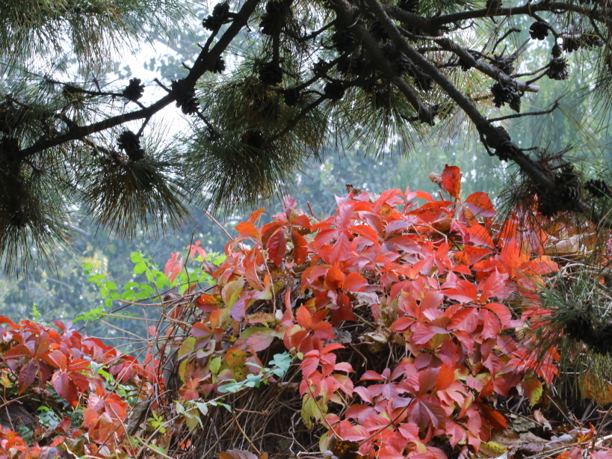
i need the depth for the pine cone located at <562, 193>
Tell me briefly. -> It's roughly 87.2 cm from the lens.
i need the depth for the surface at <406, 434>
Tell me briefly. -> It's roughly 87.4 cm from the lens.
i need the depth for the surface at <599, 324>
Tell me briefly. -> It's roughly 82.8 cm from the lens.
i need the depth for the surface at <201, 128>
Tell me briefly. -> It's roughly 130.6 cm from the lens.
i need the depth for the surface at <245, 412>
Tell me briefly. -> It's roughly 95.7 cm from the lens.
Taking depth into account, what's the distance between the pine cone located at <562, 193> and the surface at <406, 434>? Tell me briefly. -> Around 29.4 cm, point to point.
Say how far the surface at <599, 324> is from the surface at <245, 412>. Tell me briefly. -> Best guess: 38.7 cm.
